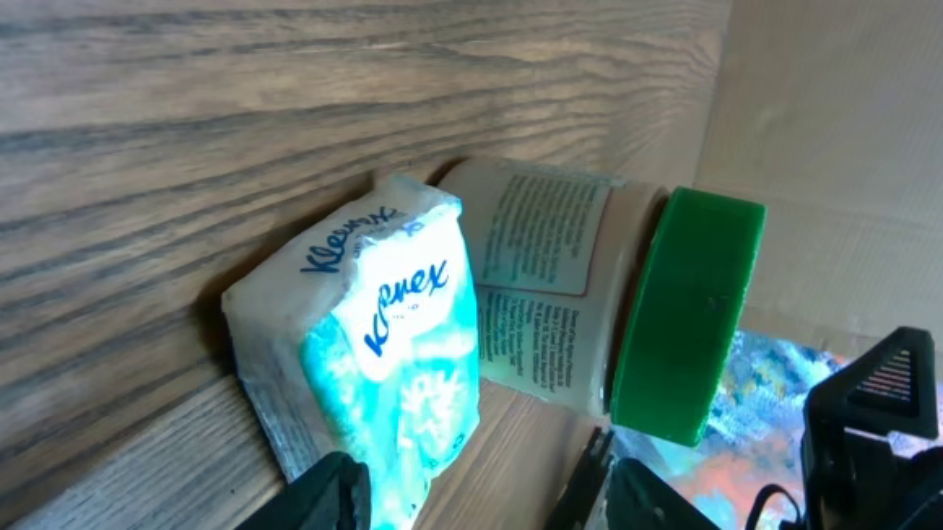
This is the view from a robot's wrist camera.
<question>Suppose the image is rotated so its left edge becomes the top edge. Would the jar be below or above the soft teal Kleenex tissue pack?</question>
<answer>below</answer>
<question>If the jar were knocked directly away from the soft teal Kleenex tissue pack, would it slide toward the left or right edge of the picture?</question>
<answer>right</answer>
